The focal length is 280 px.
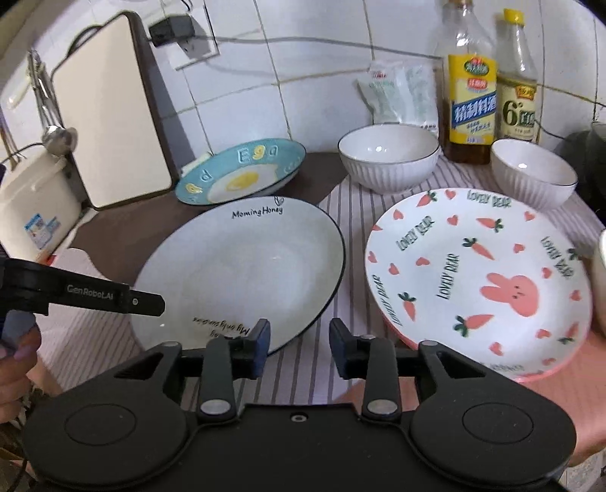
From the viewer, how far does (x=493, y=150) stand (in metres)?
0.25

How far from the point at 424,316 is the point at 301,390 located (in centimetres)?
10.4

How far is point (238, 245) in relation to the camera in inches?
11.70

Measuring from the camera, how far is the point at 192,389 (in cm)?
18.5

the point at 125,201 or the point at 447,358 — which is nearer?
the point at 447,358

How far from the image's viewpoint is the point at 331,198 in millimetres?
337

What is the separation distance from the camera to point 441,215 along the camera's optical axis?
0.25 metres

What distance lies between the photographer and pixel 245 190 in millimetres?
381

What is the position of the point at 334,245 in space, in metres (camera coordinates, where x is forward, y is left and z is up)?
(0.236, -0.031, 0.014)

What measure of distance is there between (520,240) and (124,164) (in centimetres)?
62.2

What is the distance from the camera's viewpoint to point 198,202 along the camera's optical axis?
1.248 feet

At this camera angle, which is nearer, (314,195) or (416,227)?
(416,227)

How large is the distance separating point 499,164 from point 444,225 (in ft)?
0.35

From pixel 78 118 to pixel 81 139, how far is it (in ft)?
0.16

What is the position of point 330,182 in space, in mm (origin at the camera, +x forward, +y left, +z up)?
(363, -44, 106)

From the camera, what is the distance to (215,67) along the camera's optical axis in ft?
1.18

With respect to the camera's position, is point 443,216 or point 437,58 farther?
point 437,58

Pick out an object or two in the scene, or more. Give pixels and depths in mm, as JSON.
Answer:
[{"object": "rabbit plate", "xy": [477, 280], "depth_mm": 200}]
